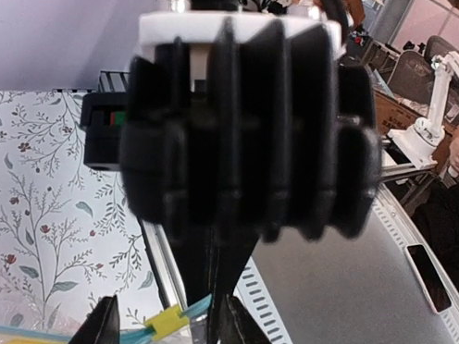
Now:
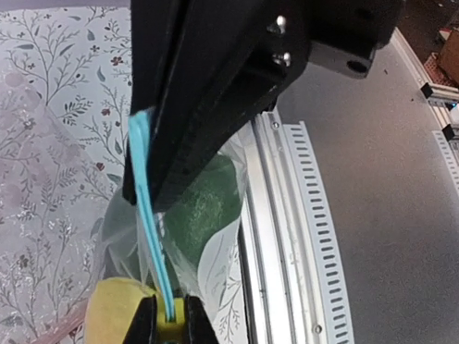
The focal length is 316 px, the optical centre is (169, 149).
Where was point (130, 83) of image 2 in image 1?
[38, 170]
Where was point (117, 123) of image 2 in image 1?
[27, 212]
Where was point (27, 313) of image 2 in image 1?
out of view
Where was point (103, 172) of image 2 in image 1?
[15, 264]
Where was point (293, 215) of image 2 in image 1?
hidden
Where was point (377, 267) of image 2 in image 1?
[322, 321]
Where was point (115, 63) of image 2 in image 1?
[22, 149]
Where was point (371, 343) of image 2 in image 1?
out of view
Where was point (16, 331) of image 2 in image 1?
out of view
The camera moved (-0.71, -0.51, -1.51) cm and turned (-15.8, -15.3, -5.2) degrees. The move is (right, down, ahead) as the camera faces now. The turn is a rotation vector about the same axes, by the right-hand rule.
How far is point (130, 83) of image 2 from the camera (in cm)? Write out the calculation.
Same point in image 1: (38, 170)
Lens distortion: too large to triangulate
Depth ≈ 44.1 cm
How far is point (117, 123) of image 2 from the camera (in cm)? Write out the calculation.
Same point in image 1: (27, 212)
Lens distortion: too large to triangulate
Depth ≈ 40.5 cm
